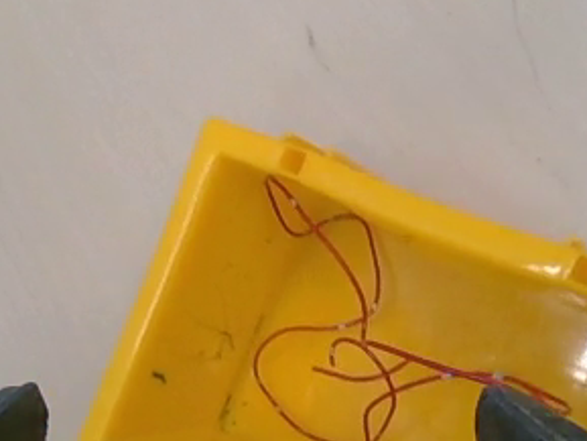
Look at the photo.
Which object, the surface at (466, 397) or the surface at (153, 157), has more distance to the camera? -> the surface at (153, 157)
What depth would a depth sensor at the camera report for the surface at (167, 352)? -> around 25.9 centimeters
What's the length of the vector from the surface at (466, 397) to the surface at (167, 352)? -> around 10.5 centimeters
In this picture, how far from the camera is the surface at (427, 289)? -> around 28.7 centimeters
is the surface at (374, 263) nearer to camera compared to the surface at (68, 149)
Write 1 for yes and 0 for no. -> 1
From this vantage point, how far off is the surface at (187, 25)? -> around 35.9 centimeters
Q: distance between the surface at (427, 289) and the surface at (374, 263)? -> around 2.3 centimeters
